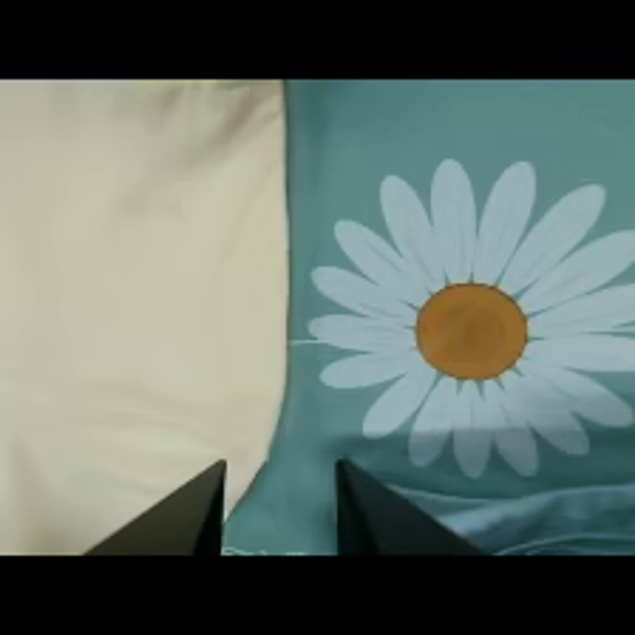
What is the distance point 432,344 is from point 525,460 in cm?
5.8

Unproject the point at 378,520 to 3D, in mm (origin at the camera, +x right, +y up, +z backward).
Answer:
(24, -39, -151)

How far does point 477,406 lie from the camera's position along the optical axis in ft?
0.820

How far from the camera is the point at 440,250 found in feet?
0.749

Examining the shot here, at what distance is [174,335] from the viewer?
0.284 metres

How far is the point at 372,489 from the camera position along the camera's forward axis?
0.171 meters

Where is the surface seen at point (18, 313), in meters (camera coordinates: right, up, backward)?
(-0.122, 0.019, -0.308)

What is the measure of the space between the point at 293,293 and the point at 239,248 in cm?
2.8

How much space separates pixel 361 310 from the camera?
250mm

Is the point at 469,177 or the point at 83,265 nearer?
the point at 469,177

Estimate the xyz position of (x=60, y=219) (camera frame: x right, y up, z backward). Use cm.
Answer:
(-9.1, 5.7, -27.6)

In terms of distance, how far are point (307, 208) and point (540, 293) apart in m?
0.087

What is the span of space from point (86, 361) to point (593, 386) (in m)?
0.217

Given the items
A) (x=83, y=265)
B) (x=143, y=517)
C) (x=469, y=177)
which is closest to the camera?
(x=143, y=517)

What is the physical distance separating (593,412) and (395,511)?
0.117 m

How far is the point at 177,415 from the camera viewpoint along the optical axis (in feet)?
0.997

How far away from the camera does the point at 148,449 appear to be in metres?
0.320

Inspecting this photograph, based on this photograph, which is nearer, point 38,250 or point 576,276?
point 576,276

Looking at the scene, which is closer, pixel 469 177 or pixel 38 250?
pixel 469 177

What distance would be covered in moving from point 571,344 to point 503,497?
70 millimetres

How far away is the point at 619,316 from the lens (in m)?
0.217

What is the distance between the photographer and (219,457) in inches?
12.10

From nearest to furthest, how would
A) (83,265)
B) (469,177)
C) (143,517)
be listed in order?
(143,517) < (469,177) < (83,265)
